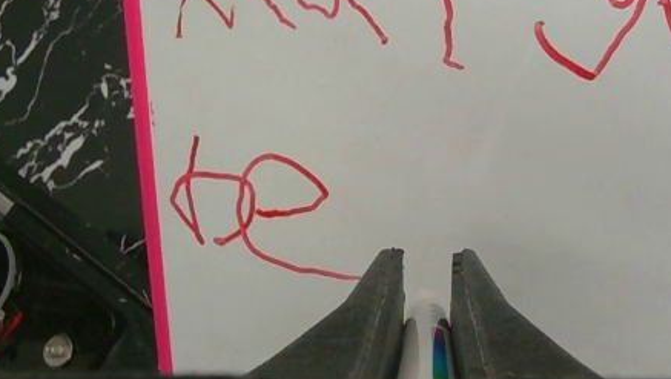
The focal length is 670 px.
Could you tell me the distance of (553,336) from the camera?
0.22 m

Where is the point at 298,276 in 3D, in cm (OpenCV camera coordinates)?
(-1.3, 3.2, 25.2)

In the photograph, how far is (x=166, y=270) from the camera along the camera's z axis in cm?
27.1

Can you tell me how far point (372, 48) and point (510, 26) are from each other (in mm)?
45

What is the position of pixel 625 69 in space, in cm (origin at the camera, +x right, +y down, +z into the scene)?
(8.8, -3.6, 19.1)

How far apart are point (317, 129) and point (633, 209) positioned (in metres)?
0.11

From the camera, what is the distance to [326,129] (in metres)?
0.23

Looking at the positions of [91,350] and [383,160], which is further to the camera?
[91,350]

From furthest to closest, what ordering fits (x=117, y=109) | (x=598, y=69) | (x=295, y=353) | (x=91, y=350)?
(x=117, y=109) → (x=91, y=350) → (x=598, y=69) → (x=295, y=353)

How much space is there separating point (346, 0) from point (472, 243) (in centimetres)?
9.0

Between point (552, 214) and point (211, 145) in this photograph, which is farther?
point (211, 145)

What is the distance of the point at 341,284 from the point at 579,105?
107mm

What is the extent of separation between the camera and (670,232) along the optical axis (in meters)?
0.20

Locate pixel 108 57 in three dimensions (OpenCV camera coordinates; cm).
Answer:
(-15.1, -8.9, 47.5)

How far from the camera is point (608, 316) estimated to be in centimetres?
21.5

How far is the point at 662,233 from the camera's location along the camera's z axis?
20.2 cm

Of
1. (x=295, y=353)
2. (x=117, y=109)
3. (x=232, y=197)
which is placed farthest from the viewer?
(x=117, y=109)

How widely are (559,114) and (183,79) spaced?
129 mm

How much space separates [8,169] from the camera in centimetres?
47.9

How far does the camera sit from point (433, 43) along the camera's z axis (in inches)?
8.19

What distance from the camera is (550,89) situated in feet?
0.66

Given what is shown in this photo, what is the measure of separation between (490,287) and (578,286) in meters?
0.12
